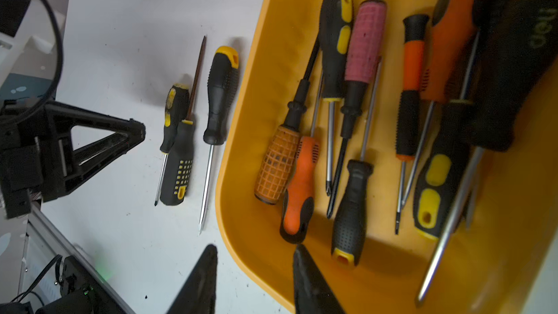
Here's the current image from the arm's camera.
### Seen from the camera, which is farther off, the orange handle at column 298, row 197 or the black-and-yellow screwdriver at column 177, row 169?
the black-and-yellow screwdriver

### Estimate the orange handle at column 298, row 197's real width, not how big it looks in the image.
about 21 mm

